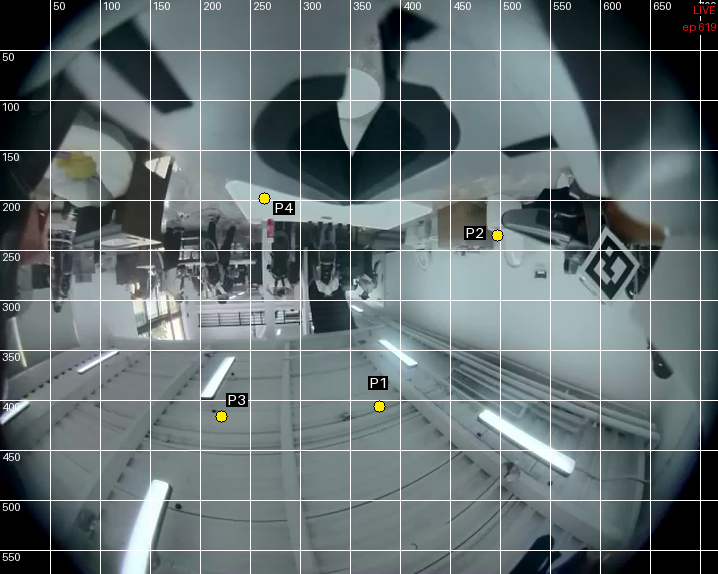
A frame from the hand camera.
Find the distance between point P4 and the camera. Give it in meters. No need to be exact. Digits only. 1.0
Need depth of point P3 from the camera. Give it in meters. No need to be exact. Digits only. 1.6
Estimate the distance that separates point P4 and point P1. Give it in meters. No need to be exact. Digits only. 2.6
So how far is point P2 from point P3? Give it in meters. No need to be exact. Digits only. 4.9
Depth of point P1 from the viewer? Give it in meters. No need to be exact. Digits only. 2.0
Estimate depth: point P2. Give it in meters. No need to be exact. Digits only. 2.3
